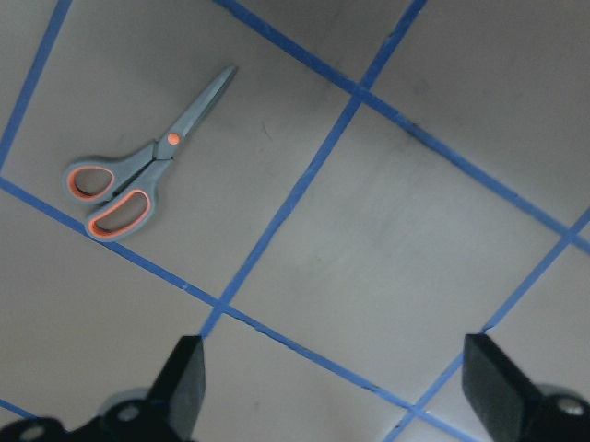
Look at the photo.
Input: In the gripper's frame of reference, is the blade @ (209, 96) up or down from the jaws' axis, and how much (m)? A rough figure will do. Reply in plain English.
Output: Shift 0.14 meters up to line up.
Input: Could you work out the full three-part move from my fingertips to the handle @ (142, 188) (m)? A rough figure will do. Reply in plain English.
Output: 0.15 meters to the left, 0.06 meters up and 0.22 meters forward.
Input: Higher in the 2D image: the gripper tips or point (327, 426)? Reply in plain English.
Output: In the 2D image, the gripper tips appear higher than point (327, 426).
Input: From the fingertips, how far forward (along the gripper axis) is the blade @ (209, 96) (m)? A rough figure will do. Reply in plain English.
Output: Roughly 0.21 meters.
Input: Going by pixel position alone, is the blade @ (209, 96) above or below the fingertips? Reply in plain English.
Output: In the frame, the blade @ (209, 96) is above the fingertips.
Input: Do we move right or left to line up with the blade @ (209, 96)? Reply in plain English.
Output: I'd say left.
